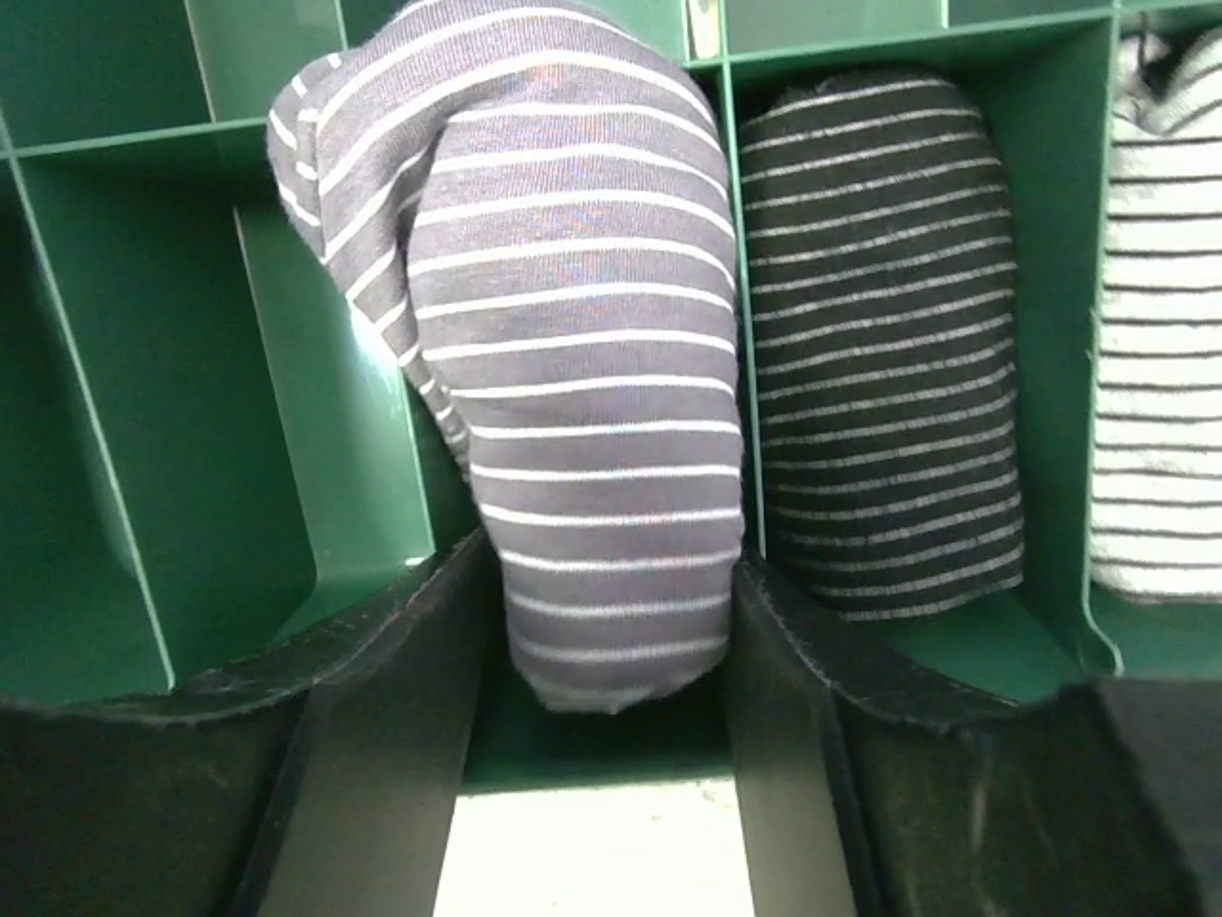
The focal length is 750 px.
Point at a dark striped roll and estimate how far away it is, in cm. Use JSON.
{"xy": [869, 325], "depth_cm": 13.5}
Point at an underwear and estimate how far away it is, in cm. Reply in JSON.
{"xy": [554, 287], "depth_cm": 10.3}
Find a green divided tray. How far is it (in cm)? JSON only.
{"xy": [134, 383], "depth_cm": 14.8}
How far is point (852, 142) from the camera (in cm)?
13.2
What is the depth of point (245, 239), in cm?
19.0
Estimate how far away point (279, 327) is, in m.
0.196
